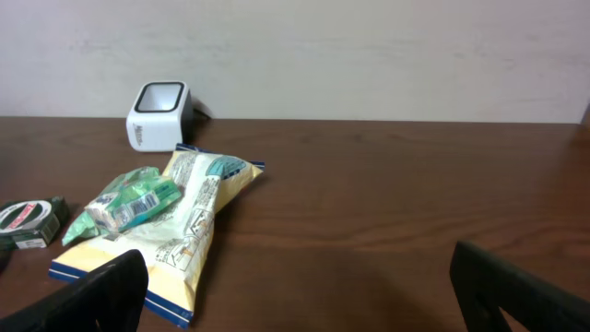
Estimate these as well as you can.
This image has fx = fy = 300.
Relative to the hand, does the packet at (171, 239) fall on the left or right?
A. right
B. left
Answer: B
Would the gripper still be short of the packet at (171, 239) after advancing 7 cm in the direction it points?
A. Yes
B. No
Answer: A
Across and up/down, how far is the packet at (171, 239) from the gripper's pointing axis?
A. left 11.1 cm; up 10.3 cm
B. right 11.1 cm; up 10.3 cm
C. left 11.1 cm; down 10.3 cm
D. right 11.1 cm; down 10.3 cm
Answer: C
